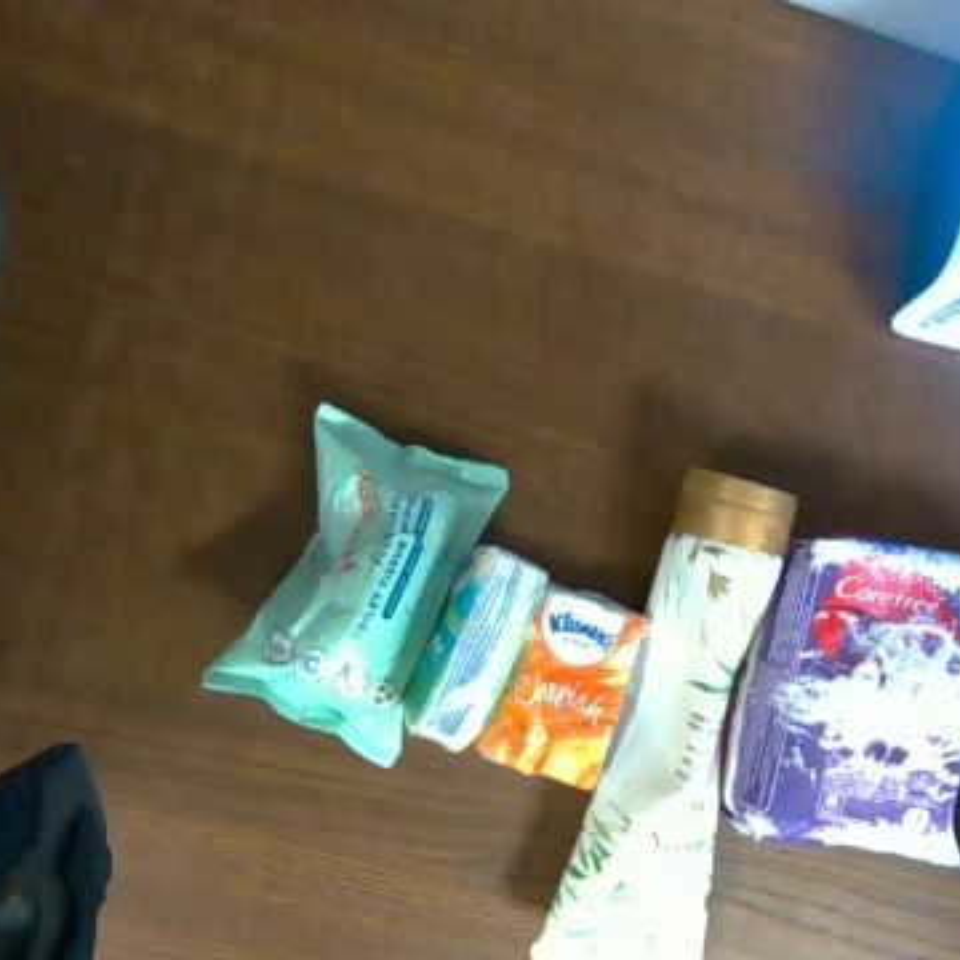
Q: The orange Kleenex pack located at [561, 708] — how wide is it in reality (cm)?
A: I'd put it at 5 cm.
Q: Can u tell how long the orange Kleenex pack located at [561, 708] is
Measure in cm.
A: 7 cm or so.
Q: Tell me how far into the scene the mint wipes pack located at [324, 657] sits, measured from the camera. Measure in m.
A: Estimated at 0.32 m.
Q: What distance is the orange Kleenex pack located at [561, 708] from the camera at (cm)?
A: Its depth is about 35 cm.
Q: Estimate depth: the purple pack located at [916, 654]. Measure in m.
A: Roughly 0.33 m.
